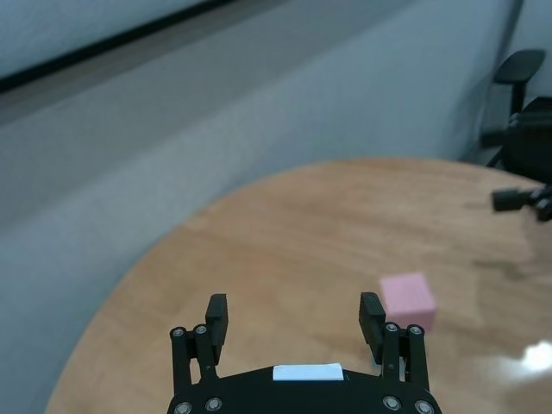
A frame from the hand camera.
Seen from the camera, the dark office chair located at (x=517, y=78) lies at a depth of 92.2 centimetres.
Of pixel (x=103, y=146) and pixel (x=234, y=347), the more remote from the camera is pixel (x=103, y=146).
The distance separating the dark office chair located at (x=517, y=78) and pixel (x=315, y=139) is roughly 70.3 centimetres.
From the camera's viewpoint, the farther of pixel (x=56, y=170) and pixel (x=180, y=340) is pixel (x=56, y=170).
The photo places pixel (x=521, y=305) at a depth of 29.4 centimetres.
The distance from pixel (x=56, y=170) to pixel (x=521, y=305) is 47.0 centimetres.
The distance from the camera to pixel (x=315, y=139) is 63.1 centimetres.
